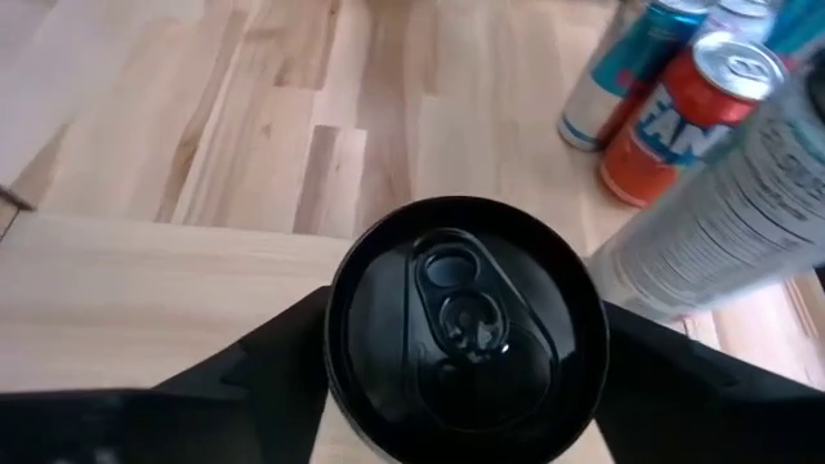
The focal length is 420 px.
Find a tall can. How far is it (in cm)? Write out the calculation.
Position in the image: (728, 233)
Edge pixels: (703, 167), (796, 271)
Size in the image = sqrt((796 - 703)^2 + (271 - 167)^2) = 140 px
Physical size ≈ 4.8 cm
Distance from the camera = focal length * physical size / size in the image = 420 * 4.8 / 140 = 14.4 cm
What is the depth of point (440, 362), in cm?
8.3
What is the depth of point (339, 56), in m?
0.40
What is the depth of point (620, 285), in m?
0.22
